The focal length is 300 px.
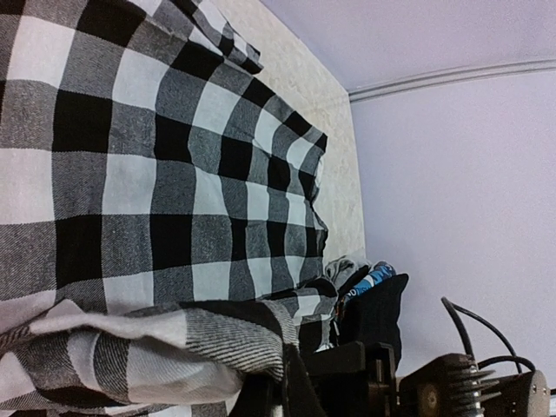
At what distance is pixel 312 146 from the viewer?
38.8cm

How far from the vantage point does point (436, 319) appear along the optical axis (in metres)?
0.624

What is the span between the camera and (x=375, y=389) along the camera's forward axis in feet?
0.479

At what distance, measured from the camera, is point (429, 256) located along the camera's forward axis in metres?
0.649

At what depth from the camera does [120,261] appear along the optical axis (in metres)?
0.172

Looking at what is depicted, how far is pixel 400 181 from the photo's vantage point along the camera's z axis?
700 mm

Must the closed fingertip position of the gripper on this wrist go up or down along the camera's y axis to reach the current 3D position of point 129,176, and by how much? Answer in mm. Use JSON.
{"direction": "up", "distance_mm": 71}

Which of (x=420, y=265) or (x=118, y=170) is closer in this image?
(x=118, y=170)

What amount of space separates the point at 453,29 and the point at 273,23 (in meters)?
0.380

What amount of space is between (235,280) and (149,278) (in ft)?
0.289

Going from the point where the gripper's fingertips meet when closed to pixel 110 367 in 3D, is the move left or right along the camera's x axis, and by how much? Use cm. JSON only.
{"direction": "left", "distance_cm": 7.0}

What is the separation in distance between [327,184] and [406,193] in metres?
0.299

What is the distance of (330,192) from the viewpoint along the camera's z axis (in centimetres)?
51.4

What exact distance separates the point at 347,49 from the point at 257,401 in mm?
638

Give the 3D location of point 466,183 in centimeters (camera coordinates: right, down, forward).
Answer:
(46.4, -5.0, 61.3)

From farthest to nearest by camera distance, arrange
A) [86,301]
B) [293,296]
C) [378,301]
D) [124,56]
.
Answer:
1. [378,301]
2. [293,296]
3. [124,56]
4. [86,301]

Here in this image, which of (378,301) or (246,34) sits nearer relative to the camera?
(246,34)

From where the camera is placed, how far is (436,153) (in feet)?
2.155

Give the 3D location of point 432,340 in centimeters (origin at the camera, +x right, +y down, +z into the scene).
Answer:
(39.8, 34.8, 62.4)

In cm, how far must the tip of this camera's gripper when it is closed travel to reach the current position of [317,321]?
25.8

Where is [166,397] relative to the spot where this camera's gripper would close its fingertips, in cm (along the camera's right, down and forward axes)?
(-4.5, 2.7, 0.5)

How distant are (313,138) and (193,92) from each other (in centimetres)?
18.6

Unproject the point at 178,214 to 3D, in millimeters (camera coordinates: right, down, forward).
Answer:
(-74, 8, 216)

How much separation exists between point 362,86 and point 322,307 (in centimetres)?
61.6

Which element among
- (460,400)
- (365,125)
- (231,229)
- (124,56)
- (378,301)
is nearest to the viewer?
(460,400)

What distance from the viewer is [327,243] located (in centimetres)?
47.4

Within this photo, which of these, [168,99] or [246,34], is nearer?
[168,99]
